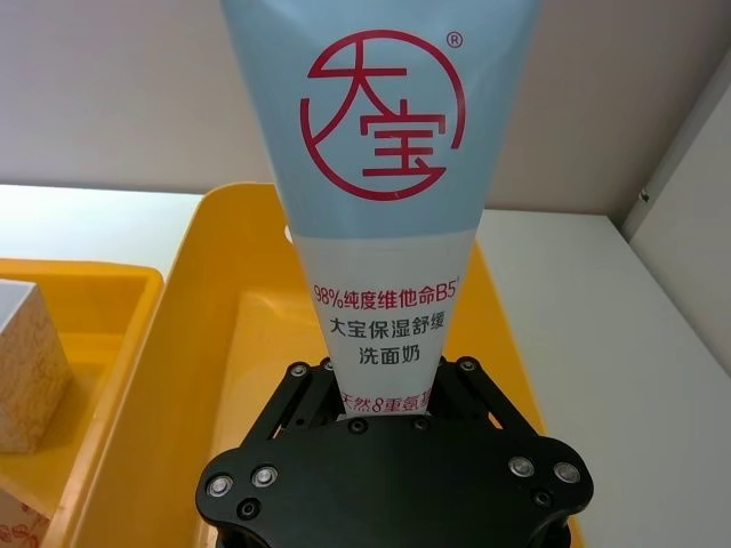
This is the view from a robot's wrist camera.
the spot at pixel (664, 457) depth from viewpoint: 13.3 inches
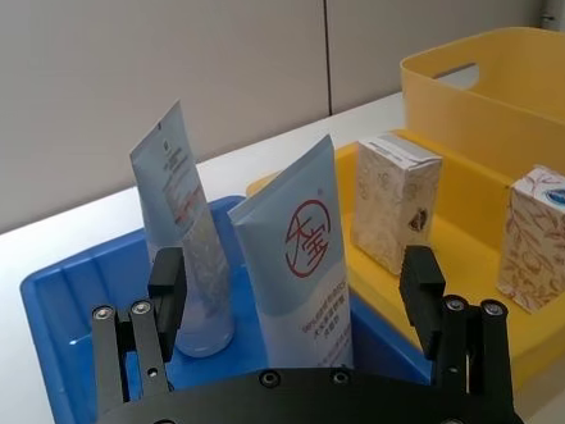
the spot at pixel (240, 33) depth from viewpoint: 23.3 inches
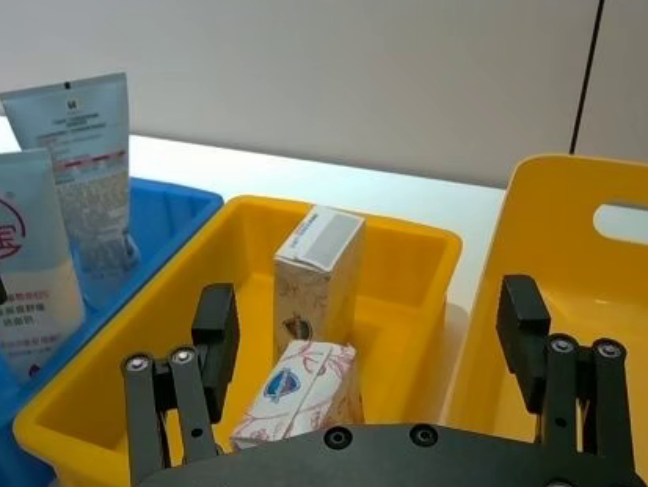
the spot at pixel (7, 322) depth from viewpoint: 13.3 inches
